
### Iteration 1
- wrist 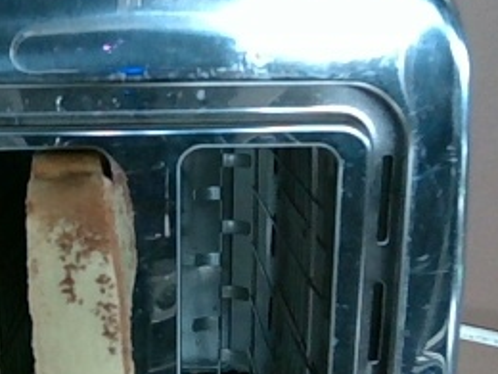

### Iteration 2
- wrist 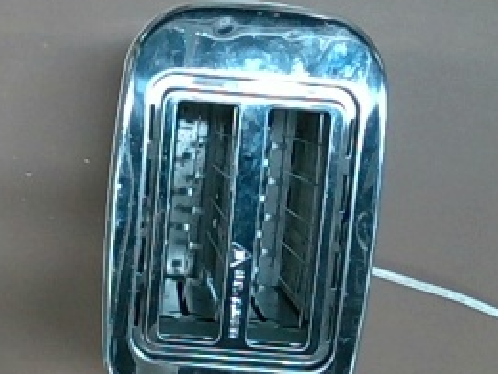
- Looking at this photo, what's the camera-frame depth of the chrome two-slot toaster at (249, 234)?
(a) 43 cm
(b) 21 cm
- a
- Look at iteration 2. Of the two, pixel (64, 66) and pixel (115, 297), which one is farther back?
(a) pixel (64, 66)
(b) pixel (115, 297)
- a
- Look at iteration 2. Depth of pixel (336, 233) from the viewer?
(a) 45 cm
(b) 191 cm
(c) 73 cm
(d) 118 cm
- a
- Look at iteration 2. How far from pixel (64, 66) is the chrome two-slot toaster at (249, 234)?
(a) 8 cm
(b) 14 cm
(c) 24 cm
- c
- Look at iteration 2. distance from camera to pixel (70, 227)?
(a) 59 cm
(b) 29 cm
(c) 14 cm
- a
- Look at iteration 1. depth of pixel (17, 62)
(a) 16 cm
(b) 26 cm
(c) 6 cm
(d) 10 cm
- a
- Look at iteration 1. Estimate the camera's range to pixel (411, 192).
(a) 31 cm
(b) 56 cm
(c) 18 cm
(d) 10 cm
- c
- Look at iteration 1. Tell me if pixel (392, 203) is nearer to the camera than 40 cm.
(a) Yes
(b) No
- a
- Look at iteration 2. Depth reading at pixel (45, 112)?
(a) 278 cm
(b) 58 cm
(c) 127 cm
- b
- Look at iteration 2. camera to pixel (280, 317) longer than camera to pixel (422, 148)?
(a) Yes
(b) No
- b
